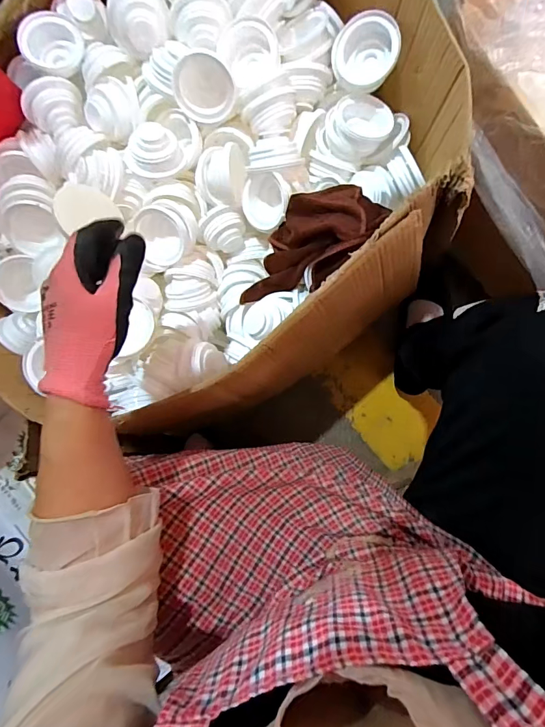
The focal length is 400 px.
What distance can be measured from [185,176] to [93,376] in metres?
0.353

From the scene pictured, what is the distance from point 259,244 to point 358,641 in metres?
0.486

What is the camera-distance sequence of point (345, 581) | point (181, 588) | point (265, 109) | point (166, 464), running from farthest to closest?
point (265, 109) → point (166, 464) → point (181, 588) → point (345, 581)

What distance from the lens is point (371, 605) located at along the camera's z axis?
0.859 ft

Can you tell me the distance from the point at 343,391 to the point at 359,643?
1.935 feet

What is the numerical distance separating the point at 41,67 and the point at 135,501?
56.0 centimetres

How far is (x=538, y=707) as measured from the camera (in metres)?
0.179

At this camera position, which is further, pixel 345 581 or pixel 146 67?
pixel 146 67

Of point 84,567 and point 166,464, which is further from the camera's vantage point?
point 166,464

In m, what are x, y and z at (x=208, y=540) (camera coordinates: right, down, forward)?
(-0.067, 0.185, 0.422)

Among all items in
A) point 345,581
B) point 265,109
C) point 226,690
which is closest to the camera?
point 226,690

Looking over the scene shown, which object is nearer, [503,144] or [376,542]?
[376,542]

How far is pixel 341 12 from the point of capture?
0.518 meters

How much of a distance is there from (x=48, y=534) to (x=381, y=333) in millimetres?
678

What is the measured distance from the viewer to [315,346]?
53.5 cm

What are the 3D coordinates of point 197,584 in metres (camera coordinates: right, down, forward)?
(-0.075, 0.221, 0.403)

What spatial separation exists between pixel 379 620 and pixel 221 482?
21.6 centimetres

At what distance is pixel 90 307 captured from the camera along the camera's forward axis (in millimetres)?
302

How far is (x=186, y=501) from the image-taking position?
414 mm

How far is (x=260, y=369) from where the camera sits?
468 mm

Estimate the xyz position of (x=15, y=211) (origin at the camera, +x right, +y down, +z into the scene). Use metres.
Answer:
(-0.319, -0.189, 0.500)

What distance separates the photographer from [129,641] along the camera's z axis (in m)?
0.309

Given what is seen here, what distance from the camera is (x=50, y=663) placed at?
267 mm
